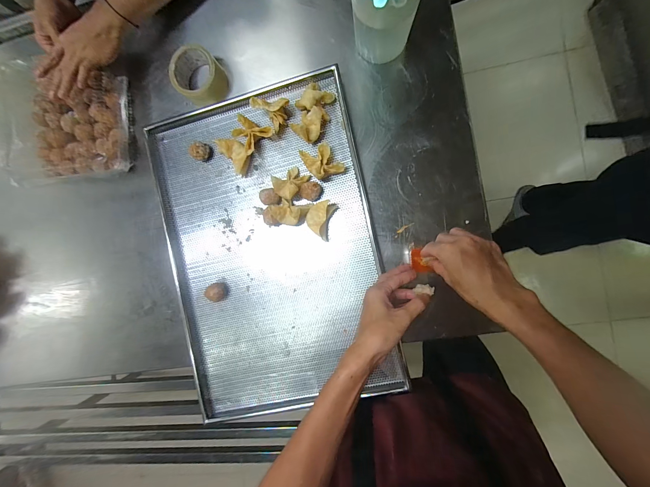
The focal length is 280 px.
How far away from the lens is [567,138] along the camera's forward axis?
58.85 inches

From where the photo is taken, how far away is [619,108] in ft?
4.737

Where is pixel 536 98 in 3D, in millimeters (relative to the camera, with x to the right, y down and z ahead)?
(1200, -822, 1576)

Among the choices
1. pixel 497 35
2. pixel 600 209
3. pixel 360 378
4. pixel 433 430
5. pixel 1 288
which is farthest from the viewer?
pixel 497 35

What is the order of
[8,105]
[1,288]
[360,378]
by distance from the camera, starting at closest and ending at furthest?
[360,378] < [8,105] < [1,288]

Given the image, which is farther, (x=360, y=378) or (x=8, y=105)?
(x=8, y=105)

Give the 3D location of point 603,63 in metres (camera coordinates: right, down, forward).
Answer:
(1.413, -0.914, 1.412)

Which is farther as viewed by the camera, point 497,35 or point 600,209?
point 497,35

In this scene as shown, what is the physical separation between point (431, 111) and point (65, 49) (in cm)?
70.4

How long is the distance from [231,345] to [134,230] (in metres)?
0.334

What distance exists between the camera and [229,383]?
1.867 feet

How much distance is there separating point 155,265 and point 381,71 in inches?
24.42

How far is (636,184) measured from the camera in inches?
28.17

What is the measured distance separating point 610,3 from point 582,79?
0.336 meters

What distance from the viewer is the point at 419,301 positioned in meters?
0.403

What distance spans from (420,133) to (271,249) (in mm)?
365

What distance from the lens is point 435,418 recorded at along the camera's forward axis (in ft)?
1.396

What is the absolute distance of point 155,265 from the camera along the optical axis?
0.613 metres

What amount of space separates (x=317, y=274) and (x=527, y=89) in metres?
1.841

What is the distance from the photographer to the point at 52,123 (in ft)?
2.006

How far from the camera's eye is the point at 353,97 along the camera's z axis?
53.7 centimetres

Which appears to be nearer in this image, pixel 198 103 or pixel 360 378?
pixel 360 378

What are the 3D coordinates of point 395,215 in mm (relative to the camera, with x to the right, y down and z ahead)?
(135, -54, 528)
